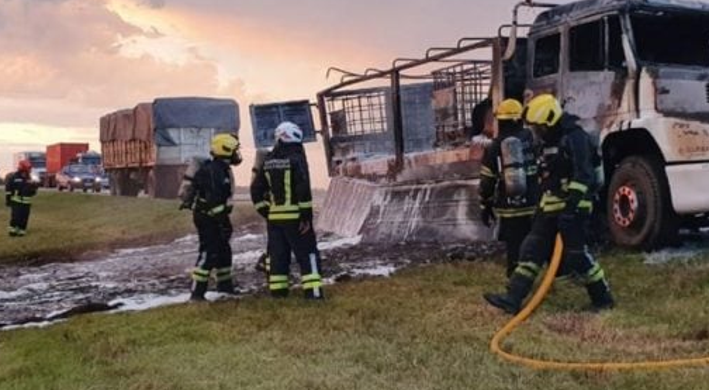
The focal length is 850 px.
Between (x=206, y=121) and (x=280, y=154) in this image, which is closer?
(x=280, y=154)

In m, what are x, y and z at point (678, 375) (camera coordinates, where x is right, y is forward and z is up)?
(1.96, 5.25, -1.08)

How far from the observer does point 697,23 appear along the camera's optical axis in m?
9.60

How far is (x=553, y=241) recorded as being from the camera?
7.25m

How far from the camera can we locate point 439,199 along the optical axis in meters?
12.0

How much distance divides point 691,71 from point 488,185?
2.47 m

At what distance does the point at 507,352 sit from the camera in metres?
6.02

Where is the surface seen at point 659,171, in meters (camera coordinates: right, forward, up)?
(3.12, 8.82, 0.25)

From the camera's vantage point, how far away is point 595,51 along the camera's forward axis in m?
9.51

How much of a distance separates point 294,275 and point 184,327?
3.57m

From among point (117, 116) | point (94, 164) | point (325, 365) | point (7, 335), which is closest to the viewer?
point (325, 365)

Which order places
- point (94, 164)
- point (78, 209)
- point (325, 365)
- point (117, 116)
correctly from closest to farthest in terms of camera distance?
point (325, 365) < point (78, 209) < point (117, 116) < point (94, 164)

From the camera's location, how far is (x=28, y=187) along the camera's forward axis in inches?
773

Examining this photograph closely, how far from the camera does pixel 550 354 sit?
19.4 feet

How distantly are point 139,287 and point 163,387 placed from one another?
6.01 meters

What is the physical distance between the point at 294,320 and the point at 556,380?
9.20 feet

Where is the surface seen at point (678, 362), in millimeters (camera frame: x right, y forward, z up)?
(2009, 5387, -1035)

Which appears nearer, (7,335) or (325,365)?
(325,365)

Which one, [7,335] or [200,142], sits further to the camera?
[200,142]

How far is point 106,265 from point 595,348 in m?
10.6

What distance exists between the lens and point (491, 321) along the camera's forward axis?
7.11 m

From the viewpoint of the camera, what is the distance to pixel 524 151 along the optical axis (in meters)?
8.12

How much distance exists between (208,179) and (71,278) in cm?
518
